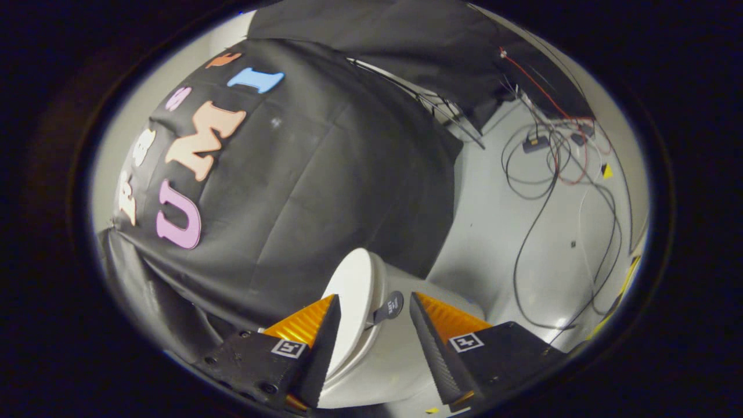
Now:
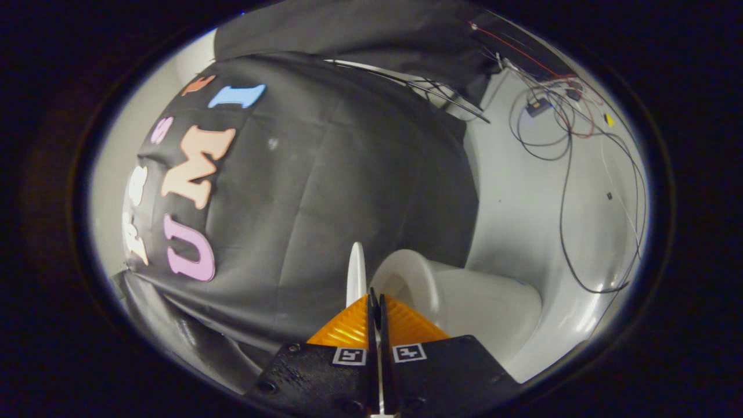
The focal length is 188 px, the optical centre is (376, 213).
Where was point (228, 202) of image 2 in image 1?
[226, 179]
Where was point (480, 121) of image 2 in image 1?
[476, 144]
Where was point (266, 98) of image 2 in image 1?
[281, 87]
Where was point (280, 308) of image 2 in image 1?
[252, 284]
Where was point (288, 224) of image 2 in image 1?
[276, 210]
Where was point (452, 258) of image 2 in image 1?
[415, 268]
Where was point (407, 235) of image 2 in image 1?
[378, 240]
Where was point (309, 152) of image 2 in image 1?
[309, 148]
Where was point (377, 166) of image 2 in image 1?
[366, 172]
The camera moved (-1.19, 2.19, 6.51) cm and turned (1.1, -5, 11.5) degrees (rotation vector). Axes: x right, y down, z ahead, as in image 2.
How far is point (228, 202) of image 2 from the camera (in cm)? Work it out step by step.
In image 1: (226, 179)
Lens distortion: too large to triangulate
Depth ≈ 49.7 cm
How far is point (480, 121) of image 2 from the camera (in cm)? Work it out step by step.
In image 1: (476, 144)
Lens distortion: too large to triangulate
Depth ≈ 71.3 cm
